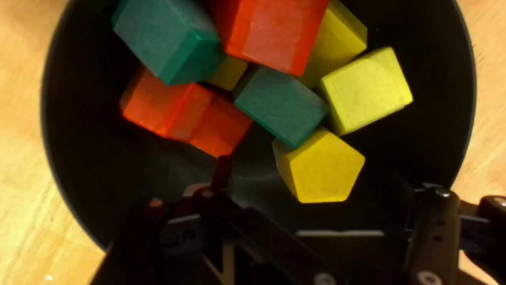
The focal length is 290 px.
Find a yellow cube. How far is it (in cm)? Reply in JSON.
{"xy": [368, 91], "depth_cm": 12.4}
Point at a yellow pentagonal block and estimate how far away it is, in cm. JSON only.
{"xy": [327, 170], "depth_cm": 13.6}
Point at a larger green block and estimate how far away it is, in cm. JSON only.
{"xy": [169, 39], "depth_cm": 11.2}
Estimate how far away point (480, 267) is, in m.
0.111
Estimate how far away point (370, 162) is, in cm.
16.2
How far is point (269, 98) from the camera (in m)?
0.132
